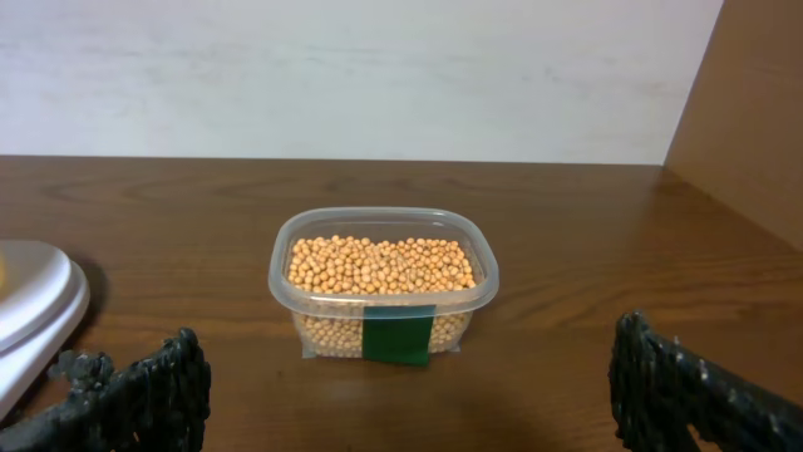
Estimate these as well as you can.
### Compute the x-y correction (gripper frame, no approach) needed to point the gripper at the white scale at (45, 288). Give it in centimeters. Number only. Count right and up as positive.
-25.4, -9.1

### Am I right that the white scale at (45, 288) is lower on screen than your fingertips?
no

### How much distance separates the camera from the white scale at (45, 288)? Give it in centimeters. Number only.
28.9

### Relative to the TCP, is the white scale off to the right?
no

